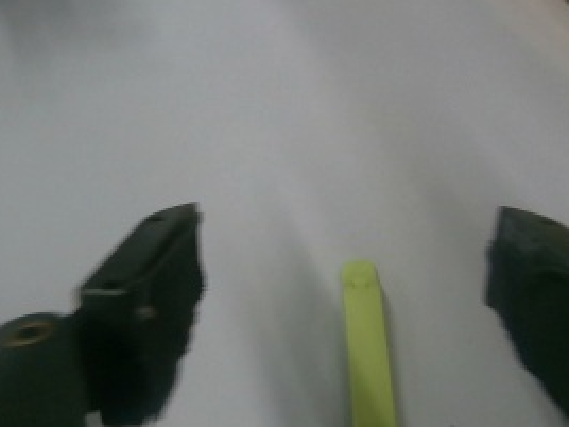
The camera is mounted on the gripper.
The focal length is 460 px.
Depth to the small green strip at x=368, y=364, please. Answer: About 5.9 in.
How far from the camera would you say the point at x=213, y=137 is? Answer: About 8.5 in.
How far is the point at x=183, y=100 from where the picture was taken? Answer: About 9.0 in.
